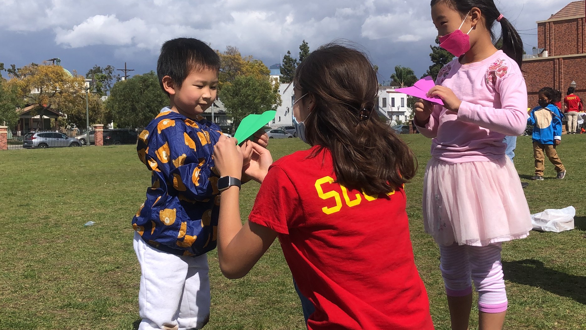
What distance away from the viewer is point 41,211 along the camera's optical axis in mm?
8091

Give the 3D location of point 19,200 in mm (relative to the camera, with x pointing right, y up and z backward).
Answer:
(-4569, -597, -9262)

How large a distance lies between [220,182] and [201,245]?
686mm

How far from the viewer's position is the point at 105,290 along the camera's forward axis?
4.29 metres

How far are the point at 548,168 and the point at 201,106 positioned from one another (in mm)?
11963

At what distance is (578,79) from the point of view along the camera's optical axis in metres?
51.0

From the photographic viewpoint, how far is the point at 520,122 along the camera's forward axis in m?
2.49

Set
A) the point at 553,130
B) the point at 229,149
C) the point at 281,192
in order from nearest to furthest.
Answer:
the point at 281,192, the point at 229,149, the point at 553,130

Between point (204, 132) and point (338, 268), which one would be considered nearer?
point (338, 268)

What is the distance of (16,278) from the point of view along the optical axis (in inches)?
182

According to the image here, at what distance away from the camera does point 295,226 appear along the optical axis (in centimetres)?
170

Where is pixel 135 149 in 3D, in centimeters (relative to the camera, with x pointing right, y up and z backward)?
(-833, 80, -2937)

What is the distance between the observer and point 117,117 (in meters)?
55.7

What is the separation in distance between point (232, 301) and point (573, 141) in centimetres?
1990

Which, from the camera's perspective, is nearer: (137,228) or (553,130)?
(137,228)

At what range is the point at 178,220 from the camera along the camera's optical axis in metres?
2.45

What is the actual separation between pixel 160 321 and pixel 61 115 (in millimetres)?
64509

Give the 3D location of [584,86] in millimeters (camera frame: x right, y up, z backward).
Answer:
(25921, 6967, -50420)

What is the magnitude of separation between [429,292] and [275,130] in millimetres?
46850

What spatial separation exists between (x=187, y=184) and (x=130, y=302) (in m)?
2.02

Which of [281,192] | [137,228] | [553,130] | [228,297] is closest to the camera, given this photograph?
[281,192]

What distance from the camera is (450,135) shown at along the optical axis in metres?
2.70
